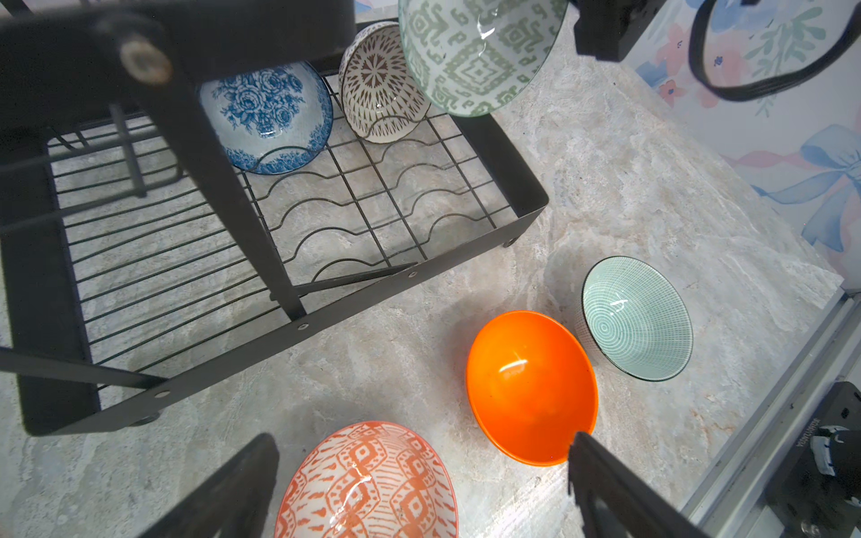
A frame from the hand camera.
Input: Would rotating the camera to the right push the dish rack at 154,264 further from the centre of view?
Output: yes
Input: After the wrist spins the camera 360 degrees about its viewing axis, where does the dish rack at 154,264 appear, left or right?
Output: left
